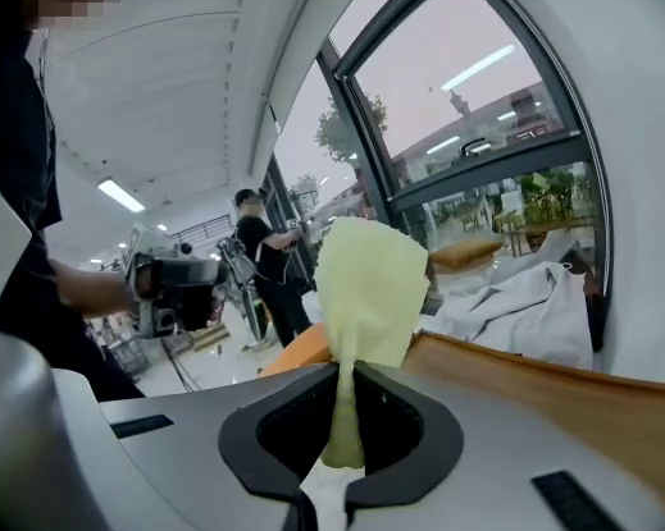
The point at (404, 128) appears at a camera distance of 75 centimeters.
The point at (314, 136) appears at a camera distance of 133 centimeters.
The point at (435, 338) appears at a camera distance of 44 centimeters.
